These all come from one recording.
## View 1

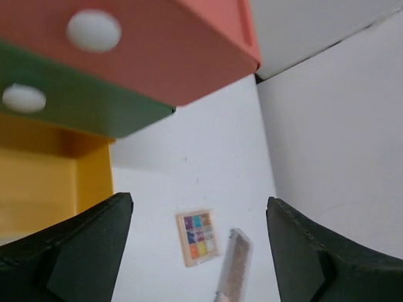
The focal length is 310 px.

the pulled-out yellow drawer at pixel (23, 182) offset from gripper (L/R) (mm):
left 159
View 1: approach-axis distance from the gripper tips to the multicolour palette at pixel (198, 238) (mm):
115
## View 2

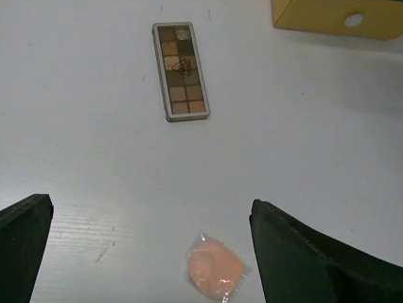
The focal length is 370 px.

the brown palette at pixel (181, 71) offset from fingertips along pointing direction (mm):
294
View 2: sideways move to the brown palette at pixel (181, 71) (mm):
right 26
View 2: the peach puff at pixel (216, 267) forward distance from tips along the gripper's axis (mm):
84
